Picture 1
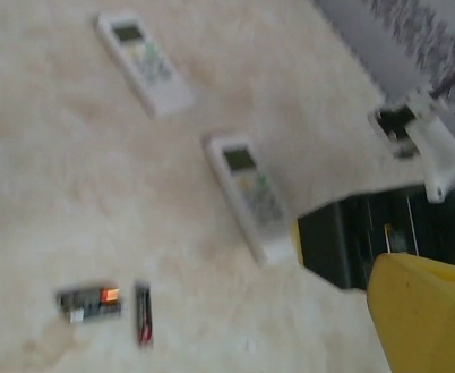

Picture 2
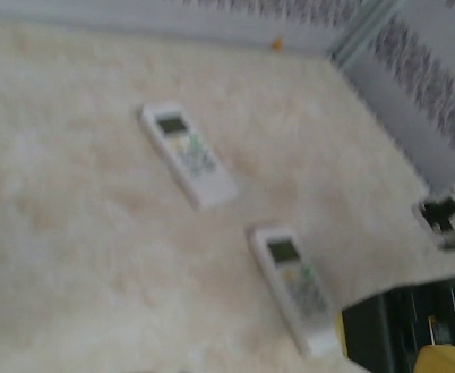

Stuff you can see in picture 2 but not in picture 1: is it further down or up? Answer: up
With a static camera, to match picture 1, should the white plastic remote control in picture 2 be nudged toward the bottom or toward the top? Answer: toward the top
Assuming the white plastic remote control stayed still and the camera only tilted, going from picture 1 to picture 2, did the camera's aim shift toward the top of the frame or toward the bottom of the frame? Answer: toward the top of the frame
